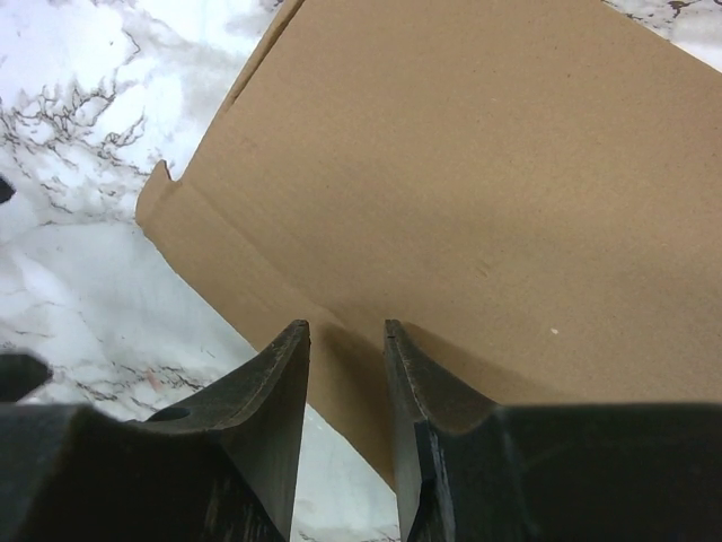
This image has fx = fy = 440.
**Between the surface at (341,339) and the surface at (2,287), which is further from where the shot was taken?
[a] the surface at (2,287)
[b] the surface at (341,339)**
a

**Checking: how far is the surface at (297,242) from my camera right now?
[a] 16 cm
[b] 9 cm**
a

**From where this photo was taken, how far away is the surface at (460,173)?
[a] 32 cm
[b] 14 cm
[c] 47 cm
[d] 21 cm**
b

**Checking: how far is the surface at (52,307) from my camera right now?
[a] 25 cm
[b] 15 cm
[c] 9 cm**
a

